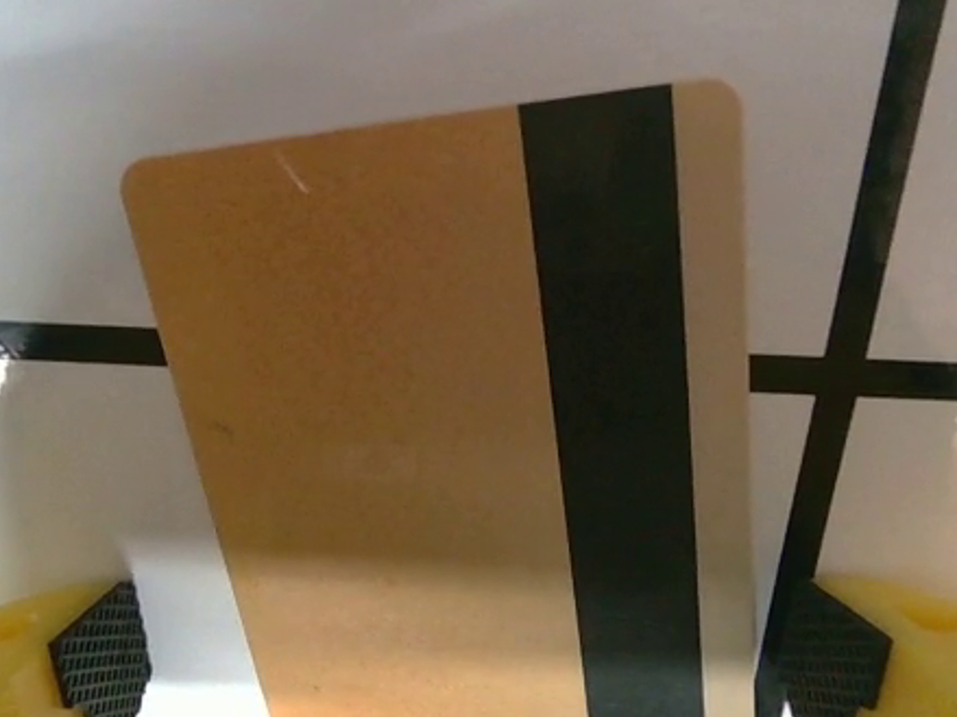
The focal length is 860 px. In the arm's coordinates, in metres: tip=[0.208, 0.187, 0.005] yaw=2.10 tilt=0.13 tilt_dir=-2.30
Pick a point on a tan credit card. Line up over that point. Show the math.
Tan credit card: at (452, 332)
Going straight down, the gripper lands at: (463, 625)
Error right in the picture ≈ 0.000 m
Error up in the picture ≈ 0.035 m
Picture right, in the arm's axes = (cos(yaw), sin(yaw)) = (cos(2.10), sin(2.10)) = (-0.505, 0.863)
Picture up, in the arm's axes = (-sin(yaw), cos(yaw)) = (-0.863, -0.505)
Move = error right * picture right + error up * picture up = 0.000 * (-0.505, 0.863) + 0.035 * (-0.863, -0.505) = (-0.030, -0.018) m
Target = tip + move = (0.208, 0.187) + (-0.030, -0.018) = (0.178, 0.169) m
Distance to move = sqrt((-0.030)^2 + (-0.018)^2) = 0.035 m
Lined up already (within 0.02 m)? 0.035 >= 0.02, so no
